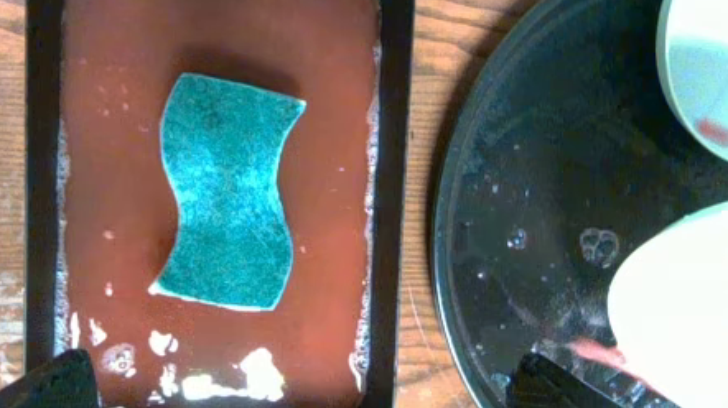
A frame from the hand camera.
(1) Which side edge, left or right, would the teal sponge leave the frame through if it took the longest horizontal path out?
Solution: Right.
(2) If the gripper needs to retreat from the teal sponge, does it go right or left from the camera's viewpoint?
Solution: Right.
